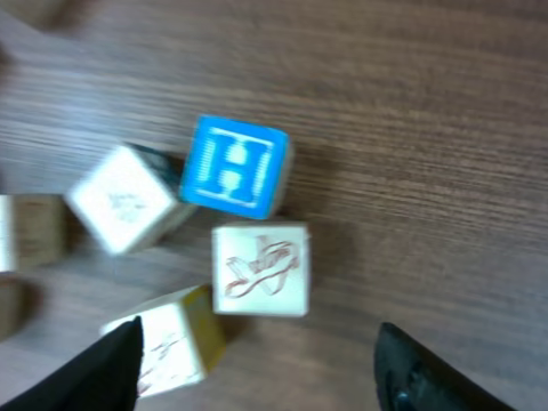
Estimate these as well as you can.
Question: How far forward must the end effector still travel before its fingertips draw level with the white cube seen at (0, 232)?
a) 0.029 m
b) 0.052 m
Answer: b

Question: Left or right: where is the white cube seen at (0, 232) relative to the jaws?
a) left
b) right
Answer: a

